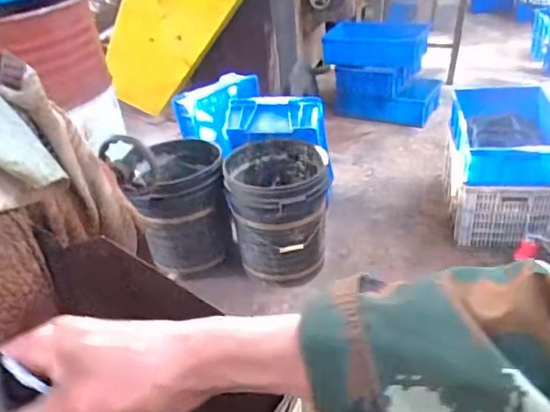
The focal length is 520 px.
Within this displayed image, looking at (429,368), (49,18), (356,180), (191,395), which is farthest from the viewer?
(356,180)

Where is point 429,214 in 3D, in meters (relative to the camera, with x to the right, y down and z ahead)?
(0.679, 0.037, 2.258)

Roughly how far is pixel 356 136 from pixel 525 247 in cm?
126.7

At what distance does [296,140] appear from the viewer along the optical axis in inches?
77.43

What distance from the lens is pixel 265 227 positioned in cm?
179.1

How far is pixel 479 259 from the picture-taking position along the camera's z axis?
2025 millimetres

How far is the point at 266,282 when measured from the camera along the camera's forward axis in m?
1.975

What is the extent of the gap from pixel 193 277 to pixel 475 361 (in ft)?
5.826

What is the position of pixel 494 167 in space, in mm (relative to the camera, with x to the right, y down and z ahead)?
(752, -131, 1763)

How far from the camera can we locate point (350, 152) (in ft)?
9.263

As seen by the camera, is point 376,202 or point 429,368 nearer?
point 429,368

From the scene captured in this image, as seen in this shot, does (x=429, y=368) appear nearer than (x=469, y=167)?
Yes

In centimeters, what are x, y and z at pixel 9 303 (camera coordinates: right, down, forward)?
(-27.6, 10.2, 53.7)

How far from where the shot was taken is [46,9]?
1.664 meters

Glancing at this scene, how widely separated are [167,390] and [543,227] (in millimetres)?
1992

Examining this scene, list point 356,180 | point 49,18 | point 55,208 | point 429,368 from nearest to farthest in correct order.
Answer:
point 429,368, point 55,208, point 49,18, point 356,180

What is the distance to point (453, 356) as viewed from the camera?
0.261 m

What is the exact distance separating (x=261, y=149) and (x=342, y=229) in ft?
1.789

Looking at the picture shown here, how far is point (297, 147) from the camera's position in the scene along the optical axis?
1974 mm

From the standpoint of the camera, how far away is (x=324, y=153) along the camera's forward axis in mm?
1954

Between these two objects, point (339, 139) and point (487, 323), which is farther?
point (339, 139)

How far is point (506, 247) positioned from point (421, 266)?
370 millimetres

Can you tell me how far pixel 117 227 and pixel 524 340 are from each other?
0.580 meters
